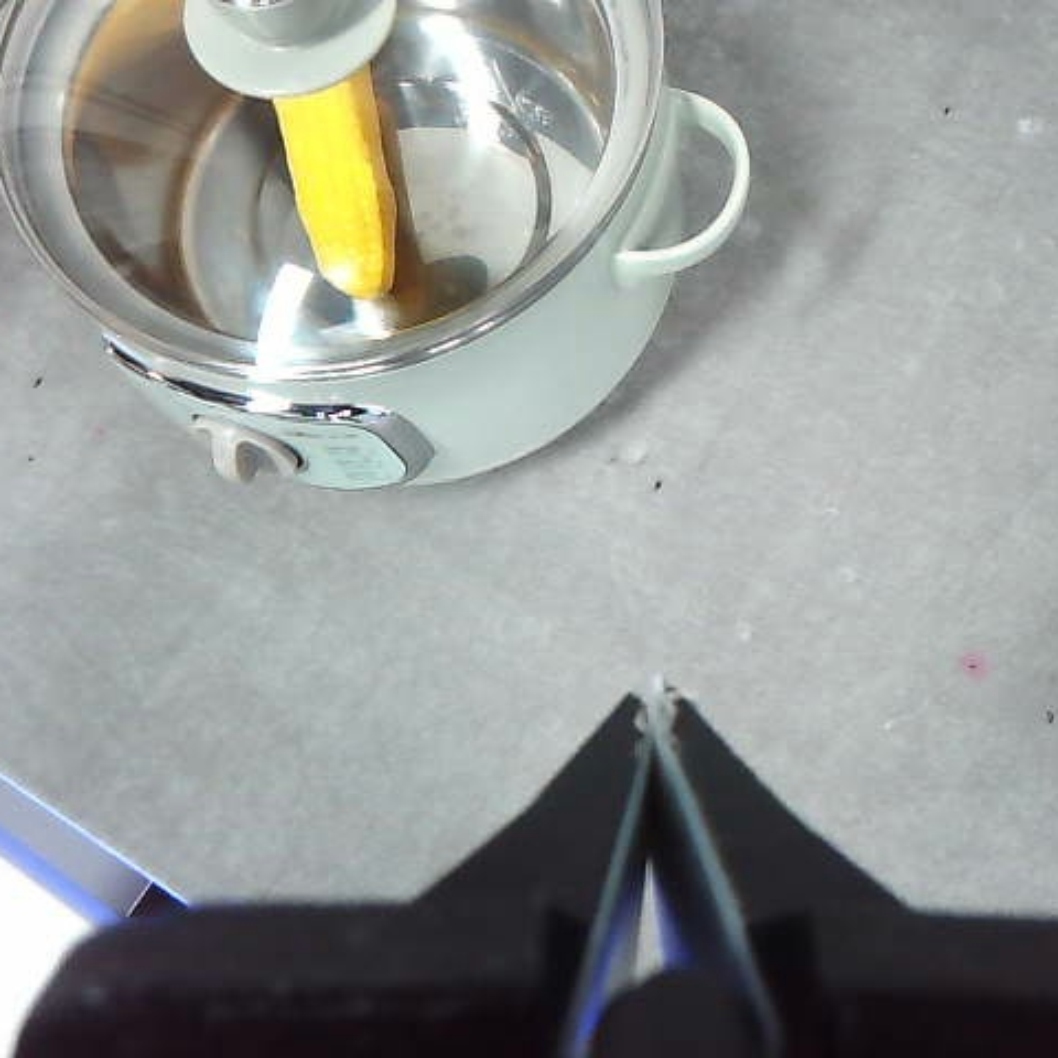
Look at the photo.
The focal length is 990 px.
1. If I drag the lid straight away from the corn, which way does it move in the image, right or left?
left
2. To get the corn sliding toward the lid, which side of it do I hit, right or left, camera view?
right
